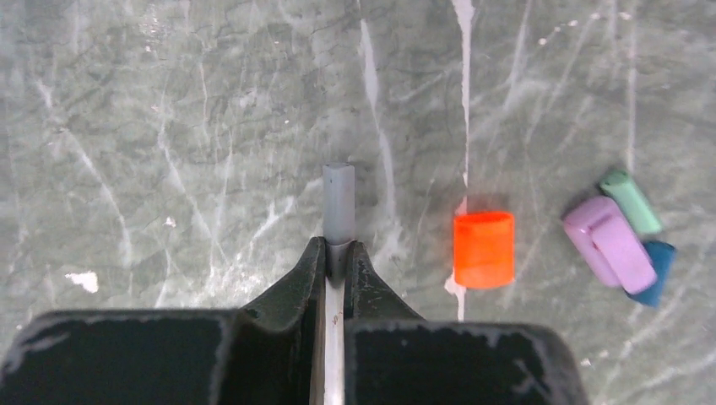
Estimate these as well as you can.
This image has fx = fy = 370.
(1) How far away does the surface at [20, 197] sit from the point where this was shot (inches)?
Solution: Roughly 6.2 in.
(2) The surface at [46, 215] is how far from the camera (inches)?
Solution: Roughly 6.4 in.
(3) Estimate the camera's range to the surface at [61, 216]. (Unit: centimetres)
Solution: Roughly 16.2 cm.
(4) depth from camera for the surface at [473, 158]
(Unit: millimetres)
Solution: Roughly 160 mm.
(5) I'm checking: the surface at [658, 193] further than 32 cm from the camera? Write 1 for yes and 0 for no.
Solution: 0
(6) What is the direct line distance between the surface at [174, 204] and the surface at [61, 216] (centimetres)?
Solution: Roughly 5.2 cm.
